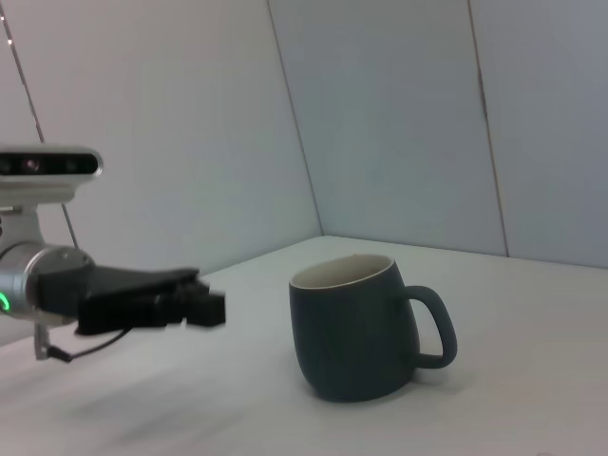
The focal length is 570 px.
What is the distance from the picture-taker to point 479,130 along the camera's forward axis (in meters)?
0.66

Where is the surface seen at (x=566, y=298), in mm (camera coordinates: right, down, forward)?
(233, 63, 529)

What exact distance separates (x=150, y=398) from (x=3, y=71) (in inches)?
20.16

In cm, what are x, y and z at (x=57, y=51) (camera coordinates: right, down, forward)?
(-34.7, -24.4, 79.8)

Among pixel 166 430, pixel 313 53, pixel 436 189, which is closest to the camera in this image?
pixel 166 430

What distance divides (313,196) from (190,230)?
0.761 feet

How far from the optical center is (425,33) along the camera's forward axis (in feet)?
2.24

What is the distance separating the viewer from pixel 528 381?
1.318 ft

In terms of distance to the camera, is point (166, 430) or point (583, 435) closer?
point (583, 435)

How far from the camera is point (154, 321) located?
395mm

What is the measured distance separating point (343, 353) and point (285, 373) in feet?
0.31

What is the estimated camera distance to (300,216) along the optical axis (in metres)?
1.02

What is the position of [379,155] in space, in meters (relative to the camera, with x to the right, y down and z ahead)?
(0.099, -0.106, 0.823)

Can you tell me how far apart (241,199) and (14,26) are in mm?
403

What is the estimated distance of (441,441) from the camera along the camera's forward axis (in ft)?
1.17

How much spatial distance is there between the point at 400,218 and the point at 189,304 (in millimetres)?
484

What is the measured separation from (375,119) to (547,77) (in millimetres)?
278

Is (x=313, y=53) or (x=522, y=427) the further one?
(x=313, y=53)

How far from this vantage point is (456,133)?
0.69m

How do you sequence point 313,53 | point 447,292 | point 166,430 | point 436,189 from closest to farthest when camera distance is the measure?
point 166,430 < point 447,292 < point 436,189 < point 313,53

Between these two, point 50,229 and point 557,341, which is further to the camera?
point 50,229

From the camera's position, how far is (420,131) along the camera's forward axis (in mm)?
739

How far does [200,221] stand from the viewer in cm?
92.9
